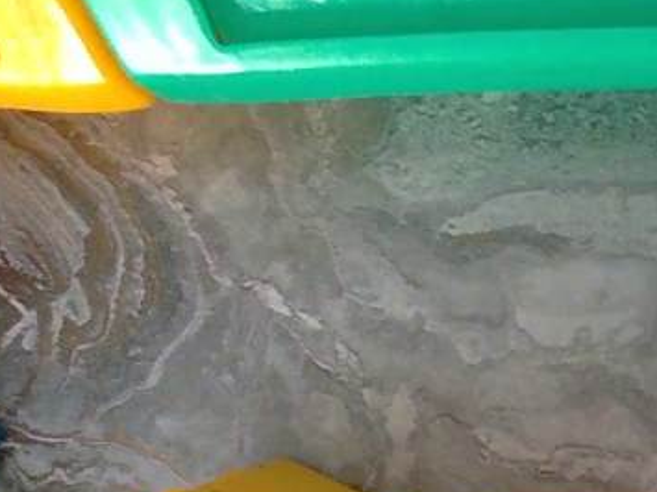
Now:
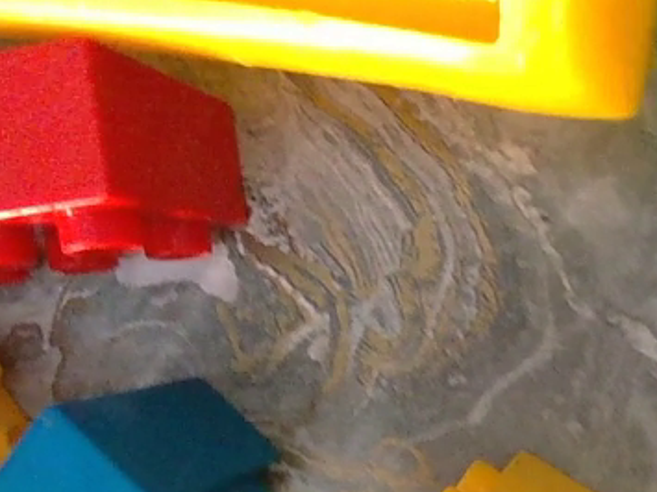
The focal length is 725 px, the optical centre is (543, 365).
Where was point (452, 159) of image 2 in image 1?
[115, 173]
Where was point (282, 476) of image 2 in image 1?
[9, 451]
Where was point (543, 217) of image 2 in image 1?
[186, 209]
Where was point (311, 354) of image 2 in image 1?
[25, 345]
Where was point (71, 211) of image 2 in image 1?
out of view
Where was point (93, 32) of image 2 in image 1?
out of view
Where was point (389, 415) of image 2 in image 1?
[87, 388]
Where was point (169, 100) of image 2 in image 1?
out of view
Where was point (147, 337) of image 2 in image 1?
out of view
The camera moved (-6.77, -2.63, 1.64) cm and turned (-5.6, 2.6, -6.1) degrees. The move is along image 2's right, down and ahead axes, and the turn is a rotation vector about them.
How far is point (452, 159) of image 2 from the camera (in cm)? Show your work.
Same point in image 1: (115, 173)
Lens distortion: small
Without the rotation = (115, 173) rotated by (5.6, -2.6, 6.1) degrees = (82, 38)
Disparity in x = 82 - 452 = -370 px
Pixels from centre = 82 - 543 = -461 px
Depth = (focal length * move right - pixels from centre * move ahead) / disparity = (725 * (-6.77) - (-461) * 1.64) / (-370) = (-4908.25 - (-756.04)) / (-370) = -4152.21 / (-370) = 11.2 cm
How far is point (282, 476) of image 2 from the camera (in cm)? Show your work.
Same point in image 1: (9, 451)
Lens distortion: too large to triangulate
Depth by eye ≈ 11.9 cm
